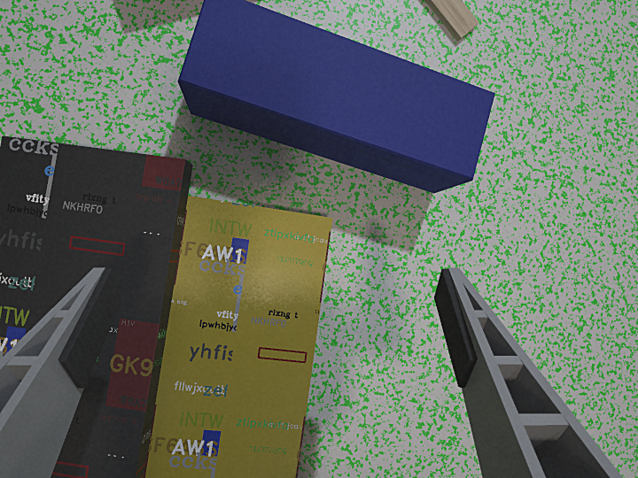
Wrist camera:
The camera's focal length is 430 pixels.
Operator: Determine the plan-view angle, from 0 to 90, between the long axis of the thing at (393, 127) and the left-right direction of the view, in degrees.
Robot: 16
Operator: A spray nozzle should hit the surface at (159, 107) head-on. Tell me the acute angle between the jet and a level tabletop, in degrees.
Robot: 90
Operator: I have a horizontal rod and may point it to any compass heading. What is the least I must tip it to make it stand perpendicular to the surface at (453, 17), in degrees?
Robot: 90
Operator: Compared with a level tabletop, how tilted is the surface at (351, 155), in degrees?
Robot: 90
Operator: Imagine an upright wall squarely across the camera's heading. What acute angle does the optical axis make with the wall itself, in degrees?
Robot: 10
